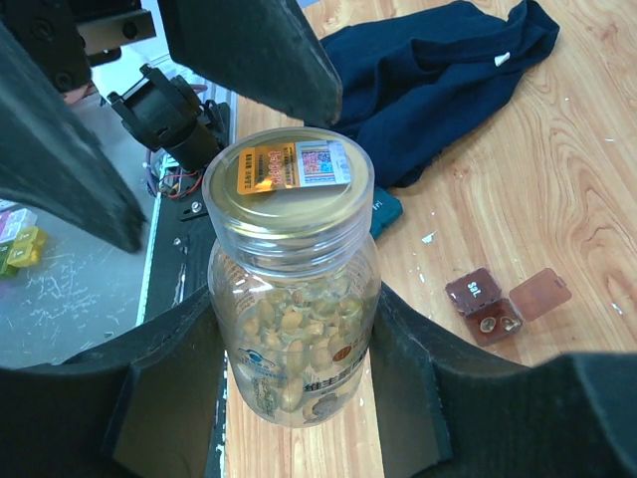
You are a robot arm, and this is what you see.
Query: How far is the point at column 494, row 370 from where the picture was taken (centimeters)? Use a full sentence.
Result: The point at column 494, row 370 appears at a camera distance of 6.2 cm.
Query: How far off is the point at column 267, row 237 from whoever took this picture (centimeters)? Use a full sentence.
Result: From the lens, the point at column 267, row 237 is about 7.5 cm away.
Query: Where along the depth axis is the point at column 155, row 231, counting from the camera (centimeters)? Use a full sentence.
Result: Along the camera's viewing axis, the point at column 155, row 231 is 52.7 cm out.
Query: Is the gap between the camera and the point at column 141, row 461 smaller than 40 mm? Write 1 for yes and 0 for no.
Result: 0
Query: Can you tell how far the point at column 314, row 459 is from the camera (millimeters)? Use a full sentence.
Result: The camera sees the point at column 314, row 459 at a depth of 330 mm.
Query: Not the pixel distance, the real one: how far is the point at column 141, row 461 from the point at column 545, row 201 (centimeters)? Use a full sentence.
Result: The point at column 545, row 201 lies at a distance from the point at column 141, row 461 of about 38.4 cm.
